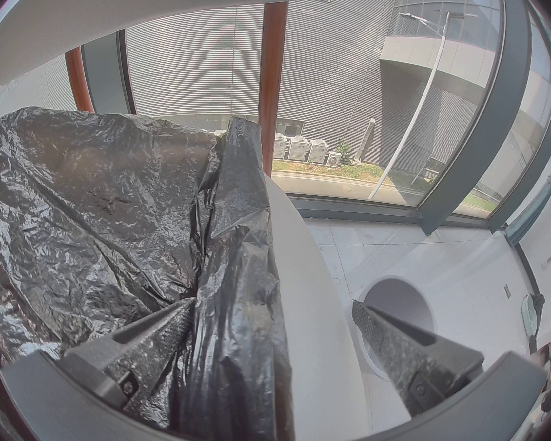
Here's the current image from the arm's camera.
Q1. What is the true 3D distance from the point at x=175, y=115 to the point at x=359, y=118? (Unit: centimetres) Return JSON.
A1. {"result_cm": 62.9}

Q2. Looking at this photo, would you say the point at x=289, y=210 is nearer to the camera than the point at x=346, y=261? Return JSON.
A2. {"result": true}

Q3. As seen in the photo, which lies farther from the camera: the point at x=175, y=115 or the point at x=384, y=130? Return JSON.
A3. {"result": "point at x=384, y=130"}

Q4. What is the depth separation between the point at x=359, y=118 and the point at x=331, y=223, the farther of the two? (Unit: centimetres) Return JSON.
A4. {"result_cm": 23.3}

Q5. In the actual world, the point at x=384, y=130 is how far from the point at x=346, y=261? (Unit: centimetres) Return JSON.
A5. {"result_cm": 52.6}

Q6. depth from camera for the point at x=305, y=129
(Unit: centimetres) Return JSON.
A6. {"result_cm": 53.6}

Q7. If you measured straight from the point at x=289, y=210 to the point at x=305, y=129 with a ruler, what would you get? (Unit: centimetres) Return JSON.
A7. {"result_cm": 48.9}

